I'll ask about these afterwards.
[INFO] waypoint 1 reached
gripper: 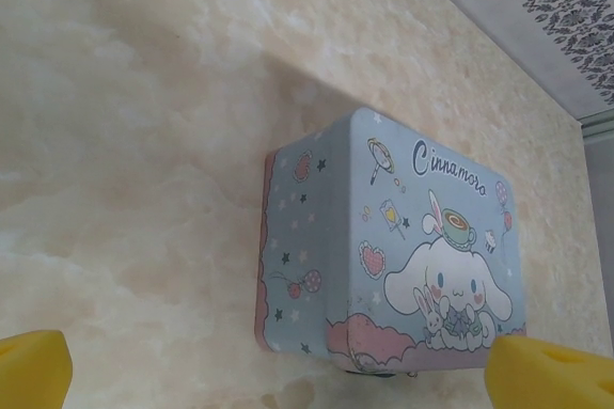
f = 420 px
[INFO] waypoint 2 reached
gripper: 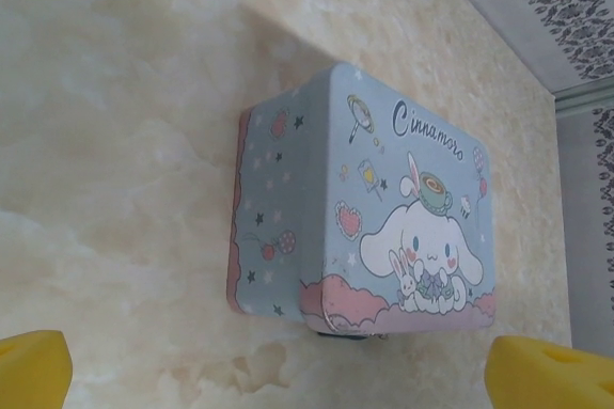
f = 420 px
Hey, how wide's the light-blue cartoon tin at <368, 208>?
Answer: about 5.0 inches
